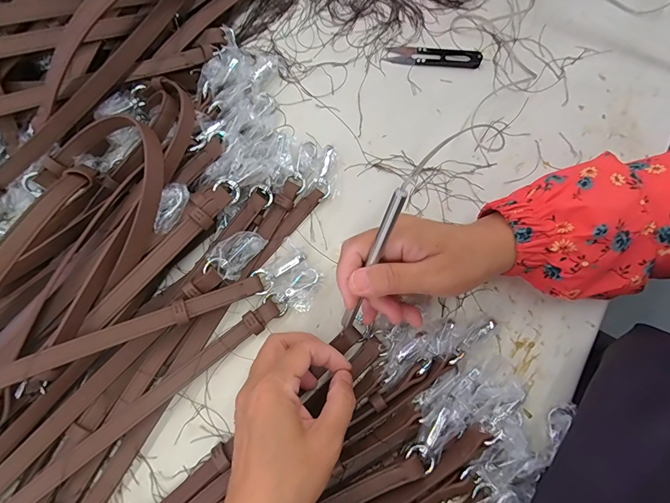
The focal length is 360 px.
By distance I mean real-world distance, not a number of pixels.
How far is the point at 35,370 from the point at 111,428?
2.79 inches

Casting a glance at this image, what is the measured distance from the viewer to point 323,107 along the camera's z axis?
14.98 inches

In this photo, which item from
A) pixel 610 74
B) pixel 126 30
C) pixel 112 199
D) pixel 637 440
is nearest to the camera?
pixel 637 440

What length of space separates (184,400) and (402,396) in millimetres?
183

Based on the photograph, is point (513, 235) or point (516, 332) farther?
point (516, 332)

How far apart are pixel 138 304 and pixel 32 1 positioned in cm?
28.1

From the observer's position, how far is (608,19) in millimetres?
388

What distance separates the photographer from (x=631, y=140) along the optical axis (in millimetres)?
357

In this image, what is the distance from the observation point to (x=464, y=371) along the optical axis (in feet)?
0.952

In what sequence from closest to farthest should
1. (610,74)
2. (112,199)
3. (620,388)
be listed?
(620,388) → (112,199) → (610,74)

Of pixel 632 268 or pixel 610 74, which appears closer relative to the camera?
pixel 632 268

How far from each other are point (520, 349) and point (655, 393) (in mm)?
98

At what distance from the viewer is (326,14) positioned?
1.337ft

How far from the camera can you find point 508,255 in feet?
0.875

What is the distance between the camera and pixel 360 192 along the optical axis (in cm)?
35.6

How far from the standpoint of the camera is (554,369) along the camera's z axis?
0.299 m

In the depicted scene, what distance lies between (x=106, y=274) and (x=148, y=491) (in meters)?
0.176

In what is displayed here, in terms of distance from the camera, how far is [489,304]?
0.319 meters

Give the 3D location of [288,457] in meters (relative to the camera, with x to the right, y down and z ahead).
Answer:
(-0.029, 0.125, 0.218)

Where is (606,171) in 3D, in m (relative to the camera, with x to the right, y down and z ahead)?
(0.206, -0.061, 0.272)

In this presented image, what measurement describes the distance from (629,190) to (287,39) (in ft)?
1.178

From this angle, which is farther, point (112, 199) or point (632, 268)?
point (112, 199)

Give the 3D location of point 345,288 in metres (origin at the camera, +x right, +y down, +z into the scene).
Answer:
(0.007, 0.026, 0.256)
